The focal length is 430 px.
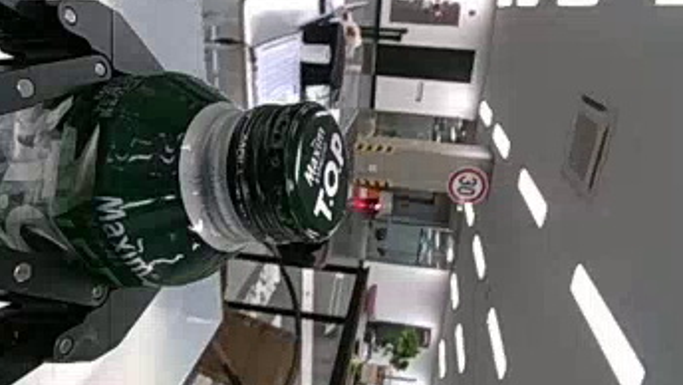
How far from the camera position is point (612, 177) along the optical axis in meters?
3.403

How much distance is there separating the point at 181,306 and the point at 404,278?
10.432 m

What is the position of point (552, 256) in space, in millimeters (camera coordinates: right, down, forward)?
(2256, 688, 4521)

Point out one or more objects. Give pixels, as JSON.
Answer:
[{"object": "dark bottle", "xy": [145, 181]}]

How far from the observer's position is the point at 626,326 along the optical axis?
300.6 cm

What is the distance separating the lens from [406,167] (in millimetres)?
8274

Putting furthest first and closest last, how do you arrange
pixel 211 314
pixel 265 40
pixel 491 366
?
1. pixel 491 366
2. pixel 265 40
3. pixel 211 314

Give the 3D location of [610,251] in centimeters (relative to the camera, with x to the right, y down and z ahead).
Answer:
(212.3, 46.3, 332.1)

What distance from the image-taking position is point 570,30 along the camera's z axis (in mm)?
4601

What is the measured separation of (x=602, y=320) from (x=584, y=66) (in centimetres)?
243.6

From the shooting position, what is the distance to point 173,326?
437 mm

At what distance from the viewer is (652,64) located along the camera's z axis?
2959mm

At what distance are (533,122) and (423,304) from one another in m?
6.014

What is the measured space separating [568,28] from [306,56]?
4529 millimetres

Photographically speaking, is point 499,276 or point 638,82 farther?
point 499,276

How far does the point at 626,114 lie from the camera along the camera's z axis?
10.671ft

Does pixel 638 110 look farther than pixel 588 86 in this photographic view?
No

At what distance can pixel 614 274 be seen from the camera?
322.6 cm
